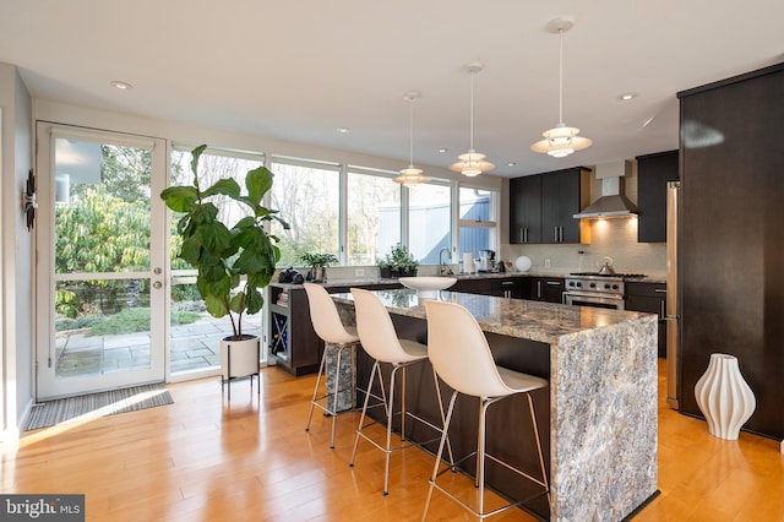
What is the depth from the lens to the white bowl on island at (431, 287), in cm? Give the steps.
Edge pixels: (398, 280), (456, 280)
Actual size across the view ≈ 39.4 cm
Apparent size = 456 - 398 = 58 px
Focal length ≈ 420 px
Depth = focal length · actual size / apparent size = 420 · 39.4 / 58 = 285.3 cm
